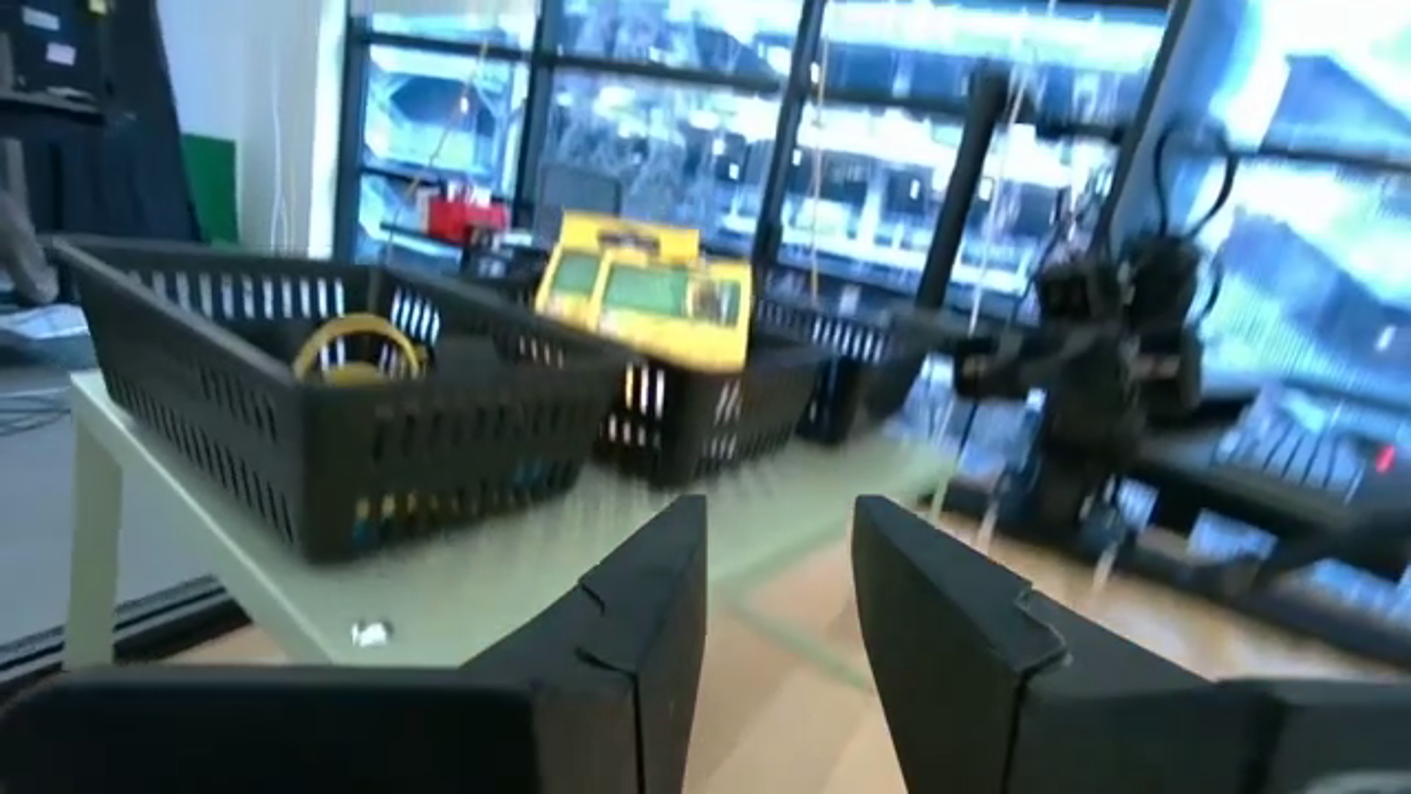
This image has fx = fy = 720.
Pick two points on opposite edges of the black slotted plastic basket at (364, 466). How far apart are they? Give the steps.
True span ≈ 16.2 cm
Opposite edges: (107, 385), (590, 445)
Span in the image = √((590 − 107)² + (445 − 385)²) = 487 px
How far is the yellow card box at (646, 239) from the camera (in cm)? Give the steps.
True span ≈ 6.8 cm
Opposite edges: (562, 229), (697, 245)
Span in the image = √((697 − 562)² + (245 − 229)²) = 136 px
Depth = focal length × true span / span in the image = 720 × 6.8 / 136 = 36.0 cm
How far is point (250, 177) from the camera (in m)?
4.265
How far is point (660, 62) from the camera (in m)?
3.638
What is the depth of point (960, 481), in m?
0.771
